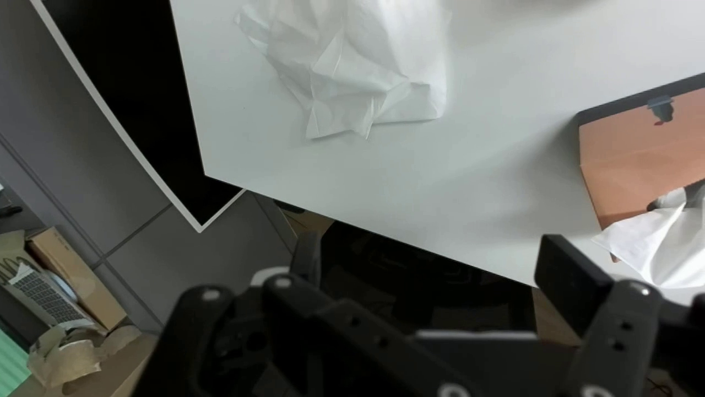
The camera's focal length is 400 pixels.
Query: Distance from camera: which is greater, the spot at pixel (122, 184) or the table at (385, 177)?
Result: the spot at pixel (122, 184)
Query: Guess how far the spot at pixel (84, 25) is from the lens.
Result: 104.8 cm
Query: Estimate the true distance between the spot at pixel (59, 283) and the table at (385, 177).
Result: 101.8 cm
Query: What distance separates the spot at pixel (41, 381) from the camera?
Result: 115.4 cm
